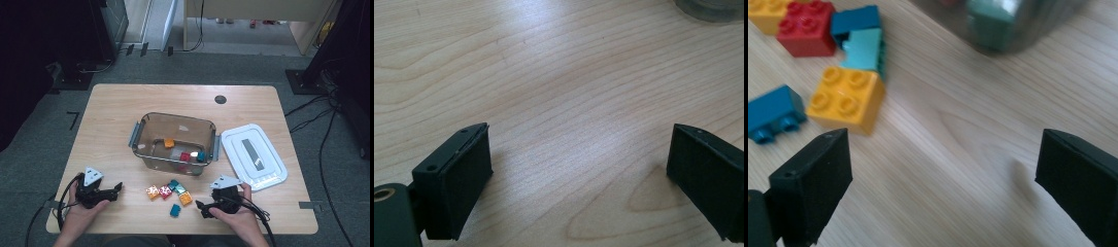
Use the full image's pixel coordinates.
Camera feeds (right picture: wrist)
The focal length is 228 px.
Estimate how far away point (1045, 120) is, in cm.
12.2
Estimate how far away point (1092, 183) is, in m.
0.067
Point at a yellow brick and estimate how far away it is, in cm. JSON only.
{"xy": [846, 99], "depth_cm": 11.7}
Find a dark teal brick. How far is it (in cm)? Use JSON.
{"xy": [769, 114], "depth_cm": 12.5}
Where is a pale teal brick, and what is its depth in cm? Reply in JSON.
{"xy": [867, 49], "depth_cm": 13.6}
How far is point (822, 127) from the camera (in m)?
0.135
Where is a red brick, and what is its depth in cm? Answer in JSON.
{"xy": [808, 27], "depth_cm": 13.9}
